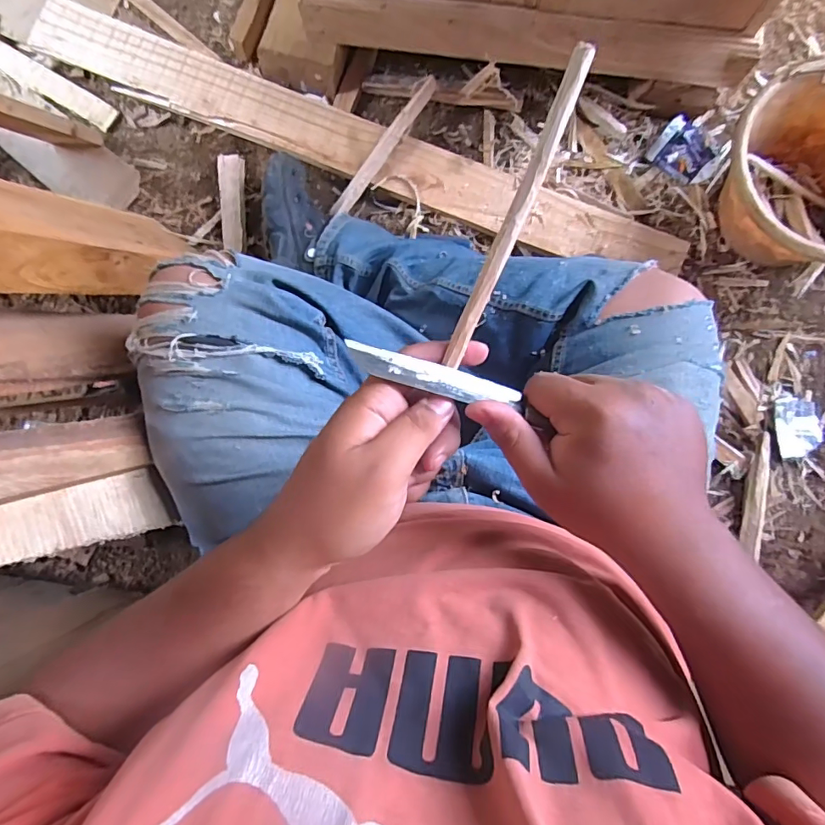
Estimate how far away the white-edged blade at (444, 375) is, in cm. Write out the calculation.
Edges: (350, 355), (521, 403)
Actual span ≈ 10.4 cm
Span in pixels = sqrt((521 - 350)^2 + (403 - 355)^2) = 178 px
Focal length ≈ 490 px
Depth = focal length * actual span / span in pixels = 490 * 10.4 / 178 = 28.6 cm
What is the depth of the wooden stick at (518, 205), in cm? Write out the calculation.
Edges: (590, 42), (450, 368)
Actual span ≈ 19.0 cm
Span in pixels = sqrt((590 - 450)^2 + (368 - 42)^2) = 355 px
Depth = focal length * actual span / span in pixels = 490 * 19.0 / 355 = 26.2 cm
